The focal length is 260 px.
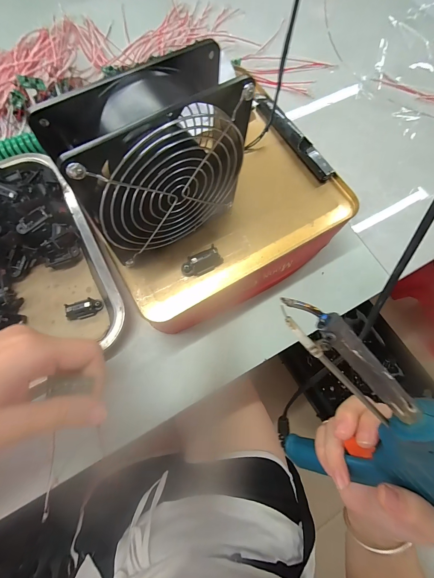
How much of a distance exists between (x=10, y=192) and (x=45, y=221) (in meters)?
0.048

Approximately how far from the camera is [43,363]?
15.5 centimetres

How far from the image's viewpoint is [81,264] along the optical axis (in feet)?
0.965

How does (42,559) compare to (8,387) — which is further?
(42,559)

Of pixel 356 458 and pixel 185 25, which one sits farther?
pixel 185 25

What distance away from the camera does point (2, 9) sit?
18.76 inches

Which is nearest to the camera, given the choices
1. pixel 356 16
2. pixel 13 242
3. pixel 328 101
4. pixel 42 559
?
pixel 13 242

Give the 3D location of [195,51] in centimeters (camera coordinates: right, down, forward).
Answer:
(-1.3, -14.0, 15.5)

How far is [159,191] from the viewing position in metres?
0.173

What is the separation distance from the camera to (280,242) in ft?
0.822

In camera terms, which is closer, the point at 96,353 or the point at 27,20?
the point at 96,353

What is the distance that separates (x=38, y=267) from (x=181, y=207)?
0.199 meters

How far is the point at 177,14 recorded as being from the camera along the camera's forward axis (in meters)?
0.434

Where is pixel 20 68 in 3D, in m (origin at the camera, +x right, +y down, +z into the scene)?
(-0.284, -0.319, 0.380)

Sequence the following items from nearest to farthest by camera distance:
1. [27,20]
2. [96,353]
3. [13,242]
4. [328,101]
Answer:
[96,353] → [13,242] → [328,101] → [27,20]

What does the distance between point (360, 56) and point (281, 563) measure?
2.470ft

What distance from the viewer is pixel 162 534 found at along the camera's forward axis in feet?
1.087

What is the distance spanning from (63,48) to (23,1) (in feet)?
0.747

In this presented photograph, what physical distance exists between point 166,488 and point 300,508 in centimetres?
20.4

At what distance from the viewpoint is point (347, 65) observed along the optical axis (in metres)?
0.426

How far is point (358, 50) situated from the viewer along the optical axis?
1.419 ft

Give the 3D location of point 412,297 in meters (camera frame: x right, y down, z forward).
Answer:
(0.816, 0.035, 1.098)

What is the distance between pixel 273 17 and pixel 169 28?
18.0 cm
